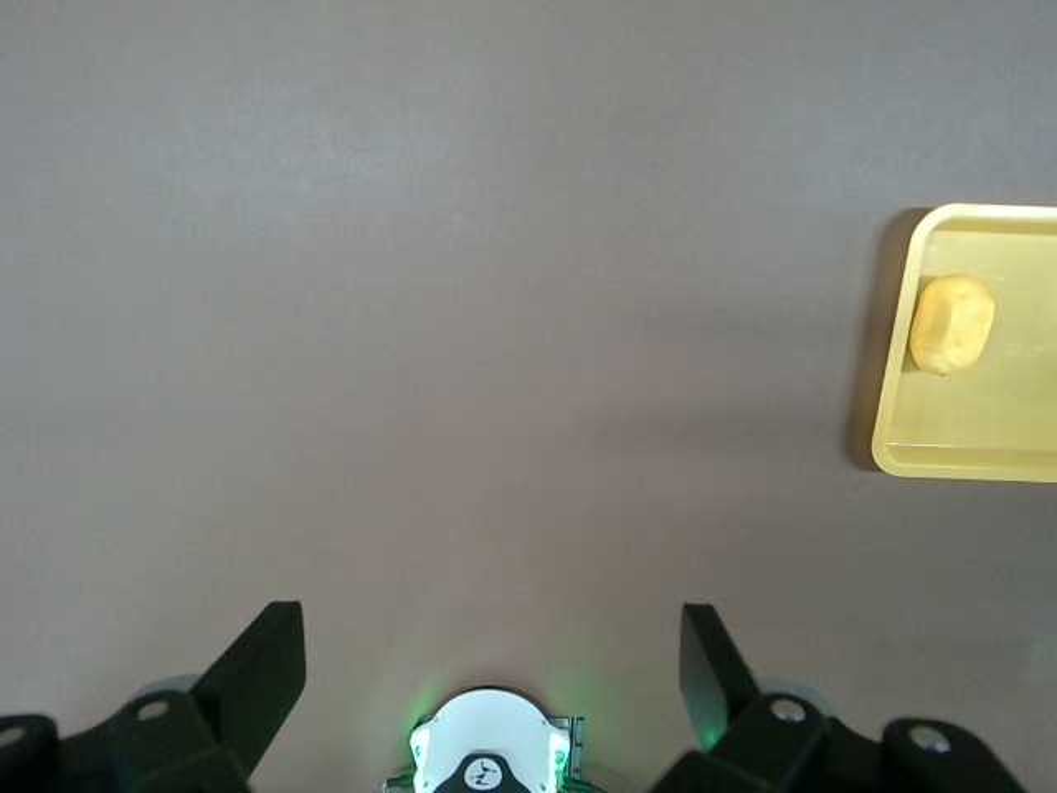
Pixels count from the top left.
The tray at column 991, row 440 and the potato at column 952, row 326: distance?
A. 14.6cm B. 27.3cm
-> A
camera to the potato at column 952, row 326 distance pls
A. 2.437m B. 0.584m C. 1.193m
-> B
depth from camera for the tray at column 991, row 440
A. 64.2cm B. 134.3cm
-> A
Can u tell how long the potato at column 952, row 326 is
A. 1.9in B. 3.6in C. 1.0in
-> B
